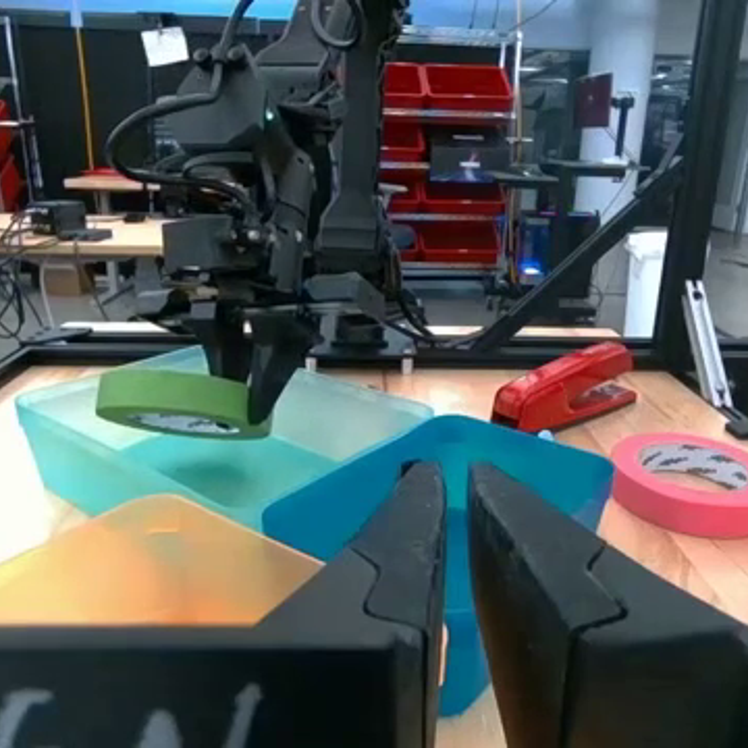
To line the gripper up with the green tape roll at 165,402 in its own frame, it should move 6.2 inches left and 3.9 inches down.
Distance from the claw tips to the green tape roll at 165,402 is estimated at 13.6 inches.
